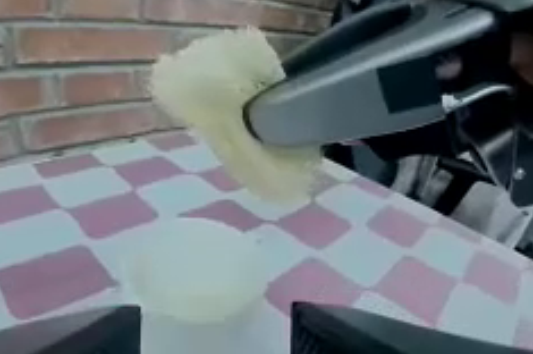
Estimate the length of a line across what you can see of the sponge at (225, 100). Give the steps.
True span ≈ 8.1 cm
Edges: (198, 40), (269, 200)
Span in pixels = √((269 − 198)² + (200 − 40)²) = 175 px
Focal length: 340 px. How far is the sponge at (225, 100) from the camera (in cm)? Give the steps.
Distance from the camera = focal length × true span ÷ span in pixels = 340 × 8.1 ÷ 175 = 15.7 cm
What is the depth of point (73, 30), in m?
0.42
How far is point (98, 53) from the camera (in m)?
0.46
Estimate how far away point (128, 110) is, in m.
0.53
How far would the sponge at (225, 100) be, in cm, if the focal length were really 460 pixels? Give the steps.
Distance from the camera = focal length × true span ÷ span in pixels = 460 × 8.1 ÷ 175 = 21.3 cm
